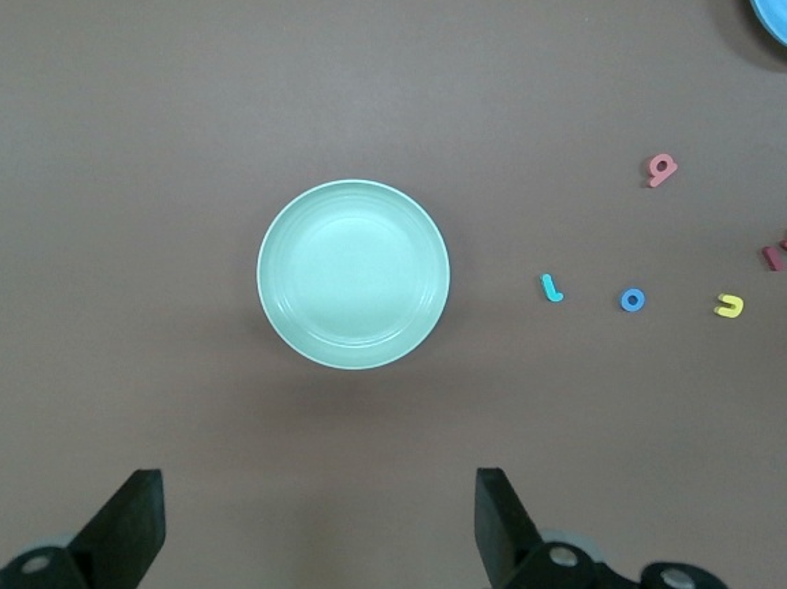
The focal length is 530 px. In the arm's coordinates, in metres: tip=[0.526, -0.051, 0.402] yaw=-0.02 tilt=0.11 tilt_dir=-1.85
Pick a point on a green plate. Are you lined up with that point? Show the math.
Green plate: pixel (352, 267)
Where the gripper would land: (355, 264)
Error right in the picture ≈ -0.003 m
Error up in the picture ≈ -0.003 m
Picture right, in the arm's axes = (cos(yaw), sin(yaw)) = (cos(-0.02), sin(-0.02)) = (1.000, -0.020)
Picture up, in the arm's axes = (-sin(yaw), cos(yaw)) = (0.020, 1.000)
Move = error right × picture right + error up × picture up = -0.003 × (1.000, -0.020) + (-0.003) × (0.020, 1.000) = (-0.003, -0.003) m
Target = tip + move = (0.526, -0.051) + (-0.003, -0.003) = (0.523, -0.054) m
Distance to move = √((-0.003)² + (-0.003)²) = 0.004 m
Lined up (within 0.02 m)? 0.004 < 0.02, so yes
